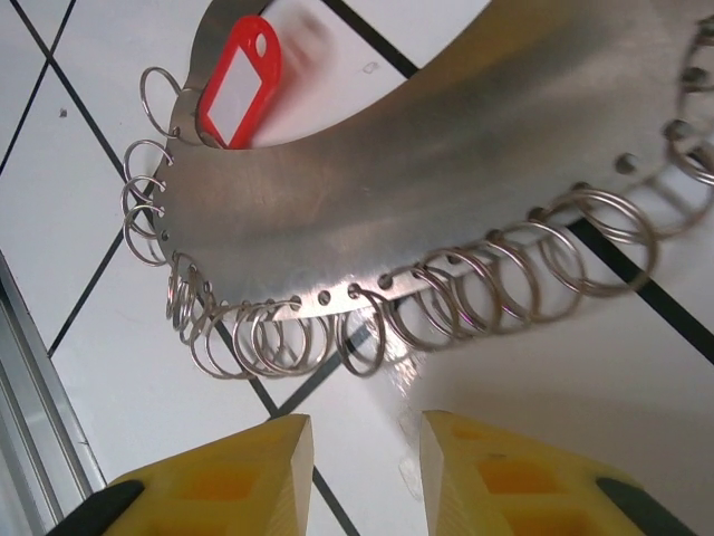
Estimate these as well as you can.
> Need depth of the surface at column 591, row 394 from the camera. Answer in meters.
0.094 m
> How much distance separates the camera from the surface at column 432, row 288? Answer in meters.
0.111 m
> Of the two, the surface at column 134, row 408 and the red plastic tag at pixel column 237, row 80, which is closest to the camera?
the red plastic tag at pixel column 237, row 80
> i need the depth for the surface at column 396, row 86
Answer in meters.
0.116 m
